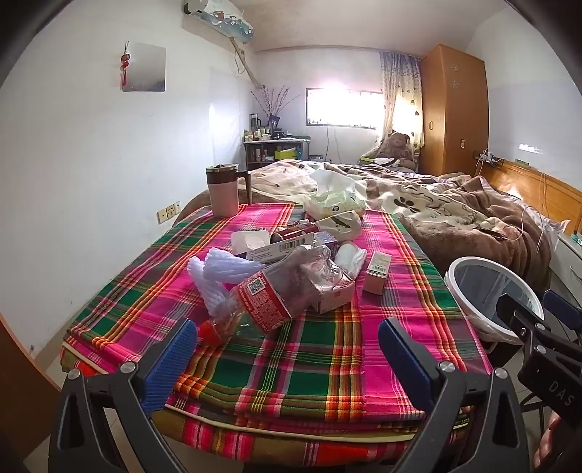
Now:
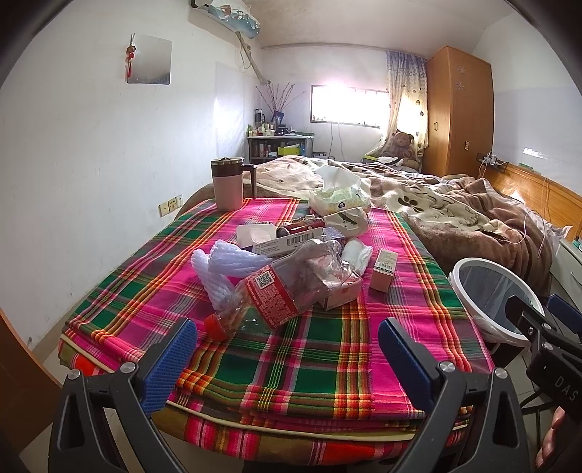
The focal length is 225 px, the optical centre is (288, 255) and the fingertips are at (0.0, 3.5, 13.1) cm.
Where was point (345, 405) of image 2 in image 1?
[336, 407]
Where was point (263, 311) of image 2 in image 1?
[256, 316]
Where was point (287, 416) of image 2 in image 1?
[281, 418]
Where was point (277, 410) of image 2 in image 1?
[270, 412]
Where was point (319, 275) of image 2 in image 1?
[312, 280]
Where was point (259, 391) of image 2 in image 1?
[253, 394]
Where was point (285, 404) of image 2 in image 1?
[278, 406]
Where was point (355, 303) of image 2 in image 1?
[348, 306]
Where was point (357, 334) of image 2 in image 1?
[350, 337]
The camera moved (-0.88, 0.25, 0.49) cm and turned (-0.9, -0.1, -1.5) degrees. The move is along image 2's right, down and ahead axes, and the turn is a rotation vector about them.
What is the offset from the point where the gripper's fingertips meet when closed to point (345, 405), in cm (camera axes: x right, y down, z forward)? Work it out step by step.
Same point in image 1: (336, 407)
Lens distortion: too large to triangulate
Depth ≈ 14.5 cm
Right of the camera ≈ 4.4 cm
Down from the camera ≈ 11.8 cm
Offset = (right, down, depth) - fingertips = (4.4, 11.8, 14.5) - (0.0, 3.5, 13.1) = (4.4, 8.3, 1.4) cm
Between the fingers? no
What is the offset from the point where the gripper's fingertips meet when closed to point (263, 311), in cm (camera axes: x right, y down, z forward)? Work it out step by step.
Same point in image 1: (256, 316)
Lens distortion: small
Corrected for the turn = (256, 316) rotated by (0.9, 0.1, 1.5) degrees = (255, 311)
Disparity in x = 255 - 263 = -8 px, too small to triangulate
Depth ≈ 19.5 cm
Right of the camera = (x - centre x) × depth / focal length = (263 - 288) × 19.5 / 225 = -2.2 cm
Down from the camera = (y - centre y) × depth / focal length = (311 - 255) × 19.5 / 225 = 4.9 cm
Offset = (right, down, depth) - fingertips = (-2.2, 4.9, 19.5) - (0.0, 3.5, 13.1) = (-2.2, 1.4, 6.4) cm
Between the fingers? no
